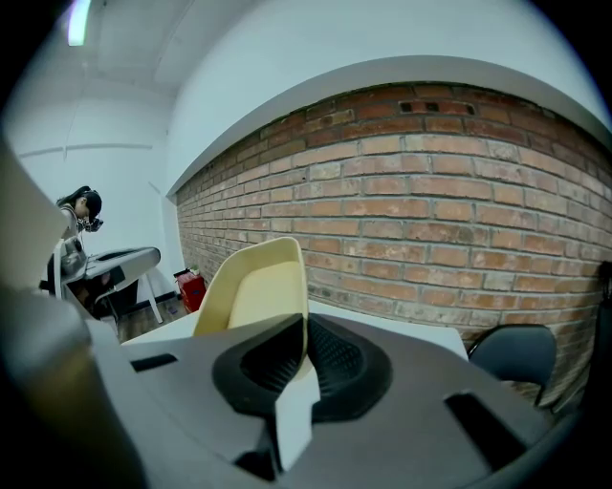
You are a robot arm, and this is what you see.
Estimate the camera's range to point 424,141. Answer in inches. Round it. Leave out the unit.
10
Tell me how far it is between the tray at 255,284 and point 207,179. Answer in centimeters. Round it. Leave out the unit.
104
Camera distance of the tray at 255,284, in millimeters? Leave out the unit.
183
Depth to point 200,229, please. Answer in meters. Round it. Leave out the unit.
1.04
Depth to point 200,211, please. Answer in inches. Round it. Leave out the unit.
39
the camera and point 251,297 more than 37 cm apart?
no
